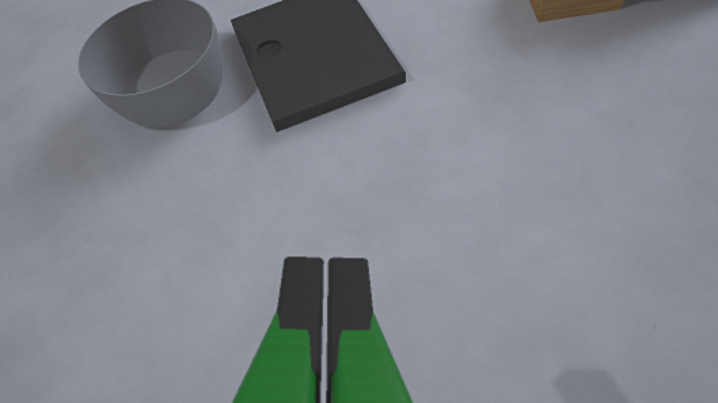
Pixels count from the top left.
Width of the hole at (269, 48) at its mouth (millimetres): 21
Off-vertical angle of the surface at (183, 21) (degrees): 10
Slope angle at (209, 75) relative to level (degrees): 80
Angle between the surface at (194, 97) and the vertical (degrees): 13
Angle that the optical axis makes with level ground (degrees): 57
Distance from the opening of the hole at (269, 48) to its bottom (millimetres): 4
